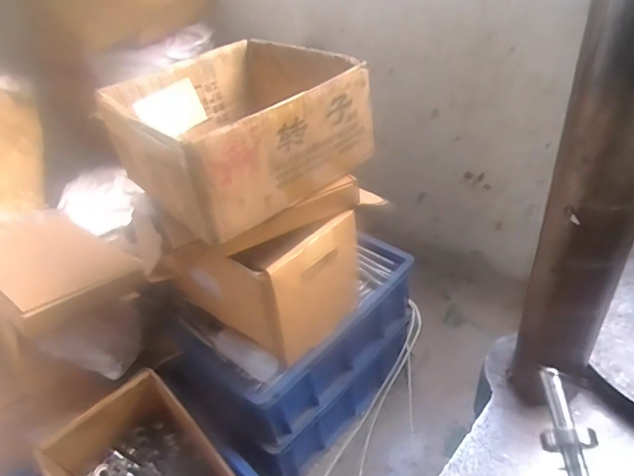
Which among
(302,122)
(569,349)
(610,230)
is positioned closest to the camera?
(610,230)

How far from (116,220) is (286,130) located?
971 millimetres

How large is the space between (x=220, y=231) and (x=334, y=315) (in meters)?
0.27

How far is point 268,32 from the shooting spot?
1.25m

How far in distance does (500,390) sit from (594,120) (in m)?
0.29

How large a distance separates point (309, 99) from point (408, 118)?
63.2 centimetres

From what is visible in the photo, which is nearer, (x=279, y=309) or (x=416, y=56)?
(x=279, y=309)

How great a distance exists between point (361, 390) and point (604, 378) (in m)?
0.51

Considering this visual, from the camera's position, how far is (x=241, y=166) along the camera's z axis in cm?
53.9

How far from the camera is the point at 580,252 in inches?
13.74

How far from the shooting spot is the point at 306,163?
0.60 metres

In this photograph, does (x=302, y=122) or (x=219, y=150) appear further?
(x=302, y=122)

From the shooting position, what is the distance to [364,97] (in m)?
0.63

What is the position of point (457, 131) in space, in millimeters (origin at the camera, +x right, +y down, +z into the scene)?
(325, -248, 1074)

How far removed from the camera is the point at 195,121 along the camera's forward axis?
2.528 feet

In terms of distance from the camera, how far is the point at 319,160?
618 millimetres

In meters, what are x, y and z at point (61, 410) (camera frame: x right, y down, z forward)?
(-0.423, 0.285, 0.765)

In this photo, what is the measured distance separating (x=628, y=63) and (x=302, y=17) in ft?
3.63

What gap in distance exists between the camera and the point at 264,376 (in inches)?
28.03

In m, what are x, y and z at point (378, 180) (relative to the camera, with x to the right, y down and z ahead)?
(0.167, -0.156, 1.250)

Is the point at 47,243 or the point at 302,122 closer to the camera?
the point at 302,122

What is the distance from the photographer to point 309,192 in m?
0.63

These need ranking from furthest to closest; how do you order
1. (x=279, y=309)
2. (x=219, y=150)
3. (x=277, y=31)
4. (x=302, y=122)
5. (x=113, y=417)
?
1. (x=277, y=31)
2. (x=113, y=417)
3. (x=279, y=309)
4. (x=302, y=122)
5. (x=219, y=150)
